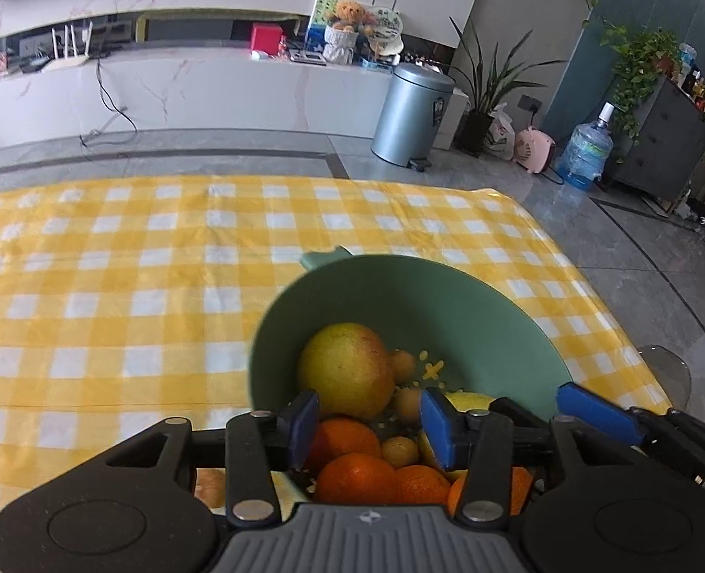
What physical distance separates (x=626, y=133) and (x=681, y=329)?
1422 mm

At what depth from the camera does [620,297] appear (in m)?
1.276

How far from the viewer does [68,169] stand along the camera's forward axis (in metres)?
1.078

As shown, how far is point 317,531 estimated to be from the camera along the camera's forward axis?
2.12 inches

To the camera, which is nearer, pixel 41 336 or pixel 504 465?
pixel 504 465

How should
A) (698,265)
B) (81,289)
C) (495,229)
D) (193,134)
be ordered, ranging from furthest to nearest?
1. (698,265)
2. (193,134)
3. (495,229)
4. (81,289)

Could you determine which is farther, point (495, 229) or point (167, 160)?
point (167, 160)

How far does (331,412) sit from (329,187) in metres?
0.318

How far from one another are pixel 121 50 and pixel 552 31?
2.206 metres

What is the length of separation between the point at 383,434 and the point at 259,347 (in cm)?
10.9

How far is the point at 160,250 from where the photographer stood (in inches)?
13.07

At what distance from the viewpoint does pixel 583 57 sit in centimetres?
177.7

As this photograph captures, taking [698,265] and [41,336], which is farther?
[698,265]

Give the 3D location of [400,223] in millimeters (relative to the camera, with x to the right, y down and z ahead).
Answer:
(56, -74, 452)

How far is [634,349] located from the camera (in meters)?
0.393

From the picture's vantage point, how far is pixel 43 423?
0.191 metres

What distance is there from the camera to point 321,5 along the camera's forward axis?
1.383 meters

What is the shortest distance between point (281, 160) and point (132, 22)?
99.9 centimetres

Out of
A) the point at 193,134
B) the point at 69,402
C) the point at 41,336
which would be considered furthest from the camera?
the point at 193,134

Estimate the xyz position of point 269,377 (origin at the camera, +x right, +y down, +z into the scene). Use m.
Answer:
(-0.044, 0.048, 0.199)

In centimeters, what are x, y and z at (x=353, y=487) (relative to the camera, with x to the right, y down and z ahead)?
(0.0, 9.5, 16.7)

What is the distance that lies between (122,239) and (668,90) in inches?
115.28

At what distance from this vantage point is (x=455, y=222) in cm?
48.4
